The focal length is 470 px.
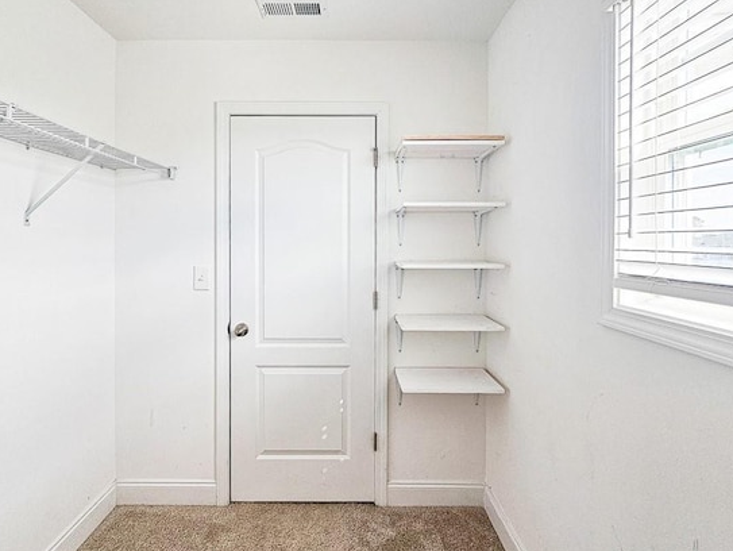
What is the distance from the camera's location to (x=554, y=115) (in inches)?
68.9

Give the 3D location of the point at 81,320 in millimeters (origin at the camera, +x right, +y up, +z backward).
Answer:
(-1338, -212, -2138)

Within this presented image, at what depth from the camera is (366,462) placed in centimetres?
252

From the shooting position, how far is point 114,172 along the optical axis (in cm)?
242

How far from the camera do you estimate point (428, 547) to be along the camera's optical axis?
2.15m

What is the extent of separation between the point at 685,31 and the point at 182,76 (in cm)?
220

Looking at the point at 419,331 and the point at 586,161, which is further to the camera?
the point at 419,331

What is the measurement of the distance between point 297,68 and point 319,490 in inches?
88.4

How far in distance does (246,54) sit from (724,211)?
2.24 meters

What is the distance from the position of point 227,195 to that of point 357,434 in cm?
145

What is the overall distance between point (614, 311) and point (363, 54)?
184 cm

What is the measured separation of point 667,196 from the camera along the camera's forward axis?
118 cm

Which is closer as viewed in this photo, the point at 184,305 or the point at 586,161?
the point at 586,161

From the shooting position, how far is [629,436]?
1264 mm

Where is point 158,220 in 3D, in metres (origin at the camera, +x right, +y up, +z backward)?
(-1.10, 0.29, -2.45)

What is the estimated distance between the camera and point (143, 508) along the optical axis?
2.40 metres

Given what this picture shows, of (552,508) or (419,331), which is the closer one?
(552,508)

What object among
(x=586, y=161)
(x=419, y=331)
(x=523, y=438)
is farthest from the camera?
(x=419, y=331)

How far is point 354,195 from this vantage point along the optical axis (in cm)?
249

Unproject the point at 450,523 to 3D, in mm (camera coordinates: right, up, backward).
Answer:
(415, -1239, -2352)

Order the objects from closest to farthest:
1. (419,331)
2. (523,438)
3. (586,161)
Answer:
(586,161) < (523,438) < (419,331)

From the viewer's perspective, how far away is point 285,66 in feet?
8.11

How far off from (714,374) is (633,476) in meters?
0.42
